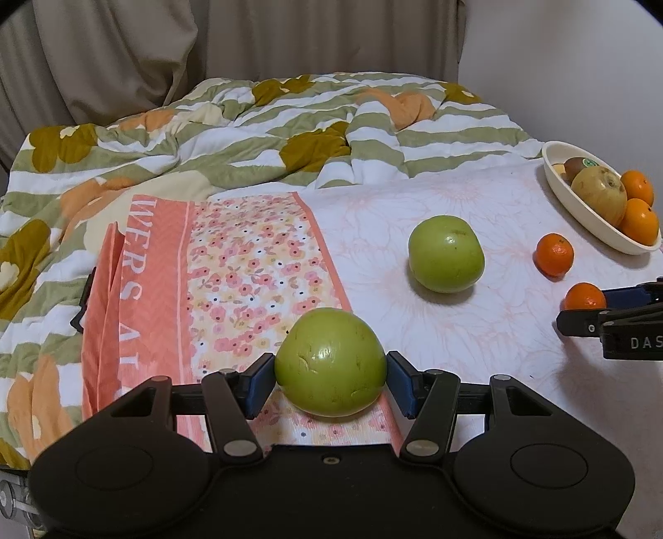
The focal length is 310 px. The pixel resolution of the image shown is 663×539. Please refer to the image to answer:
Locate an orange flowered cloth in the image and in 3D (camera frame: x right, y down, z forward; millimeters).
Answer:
[232, 265], at (-74, -17, 222)

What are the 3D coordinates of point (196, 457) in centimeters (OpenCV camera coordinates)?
(-2.9, 3.6, 5.5)

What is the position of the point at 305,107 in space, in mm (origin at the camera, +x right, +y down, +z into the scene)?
(-74, -519, 775)

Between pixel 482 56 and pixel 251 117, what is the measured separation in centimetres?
98.1

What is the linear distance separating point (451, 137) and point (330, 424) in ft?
2.608

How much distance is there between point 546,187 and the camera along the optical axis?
0.289 meters

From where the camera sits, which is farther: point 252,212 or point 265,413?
point 252,212

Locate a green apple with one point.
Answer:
(330,367)

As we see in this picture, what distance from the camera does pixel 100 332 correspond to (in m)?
0.168

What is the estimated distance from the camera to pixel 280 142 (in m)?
0.643

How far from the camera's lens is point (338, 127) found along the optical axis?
67.6cm

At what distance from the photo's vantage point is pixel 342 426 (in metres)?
0.158

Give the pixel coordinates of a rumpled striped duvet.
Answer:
(249, 124)

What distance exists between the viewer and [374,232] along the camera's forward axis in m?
0.240

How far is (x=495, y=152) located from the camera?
0.641 metres

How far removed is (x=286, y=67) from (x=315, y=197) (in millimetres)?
1139

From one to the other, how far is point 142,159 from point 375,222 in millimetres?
681

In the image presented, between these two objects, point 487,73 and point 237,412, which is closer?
point 237,412

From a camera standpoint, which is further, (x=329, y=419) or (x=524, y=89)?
(x=524, y=89)

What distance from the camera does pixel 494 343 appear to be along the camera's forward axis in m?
0.184
